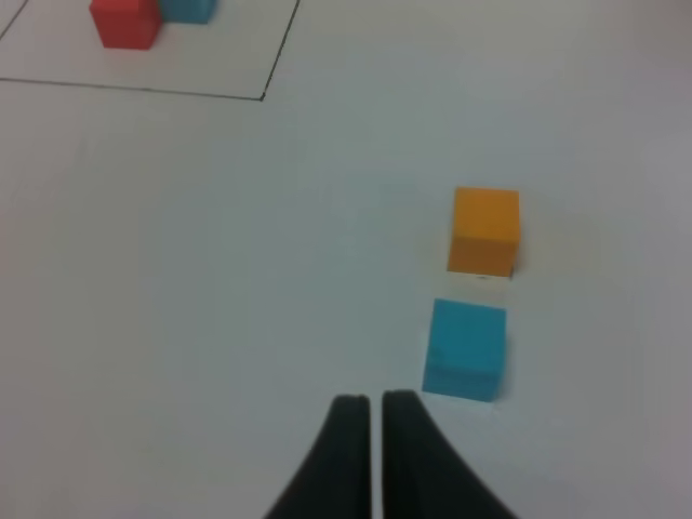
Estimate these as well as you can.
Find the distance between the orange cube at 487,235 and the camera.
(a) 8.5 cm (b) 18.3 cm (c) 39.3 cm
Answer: (c) 39.3 cm
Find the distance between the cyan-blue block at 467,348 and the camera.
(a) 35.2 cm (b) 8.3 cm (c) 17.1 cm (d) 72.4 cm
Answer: (a) 35.2 cm
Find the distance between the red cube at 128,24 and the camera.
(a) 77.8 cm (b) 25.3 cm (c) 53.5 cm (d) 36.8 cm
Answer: (c) 53.5 cm
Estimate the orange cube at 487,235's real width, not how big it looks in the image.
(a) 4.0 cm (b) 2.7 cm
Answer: (a) 4.0 cm
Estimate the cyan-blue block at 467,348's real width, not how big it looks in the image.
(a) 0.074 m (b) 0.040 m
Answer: (b) 0.040 m
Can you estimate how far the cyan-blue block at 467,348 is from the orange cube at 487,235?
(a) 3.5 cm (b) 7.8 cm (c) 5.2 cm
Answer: (b) 7.8 cm
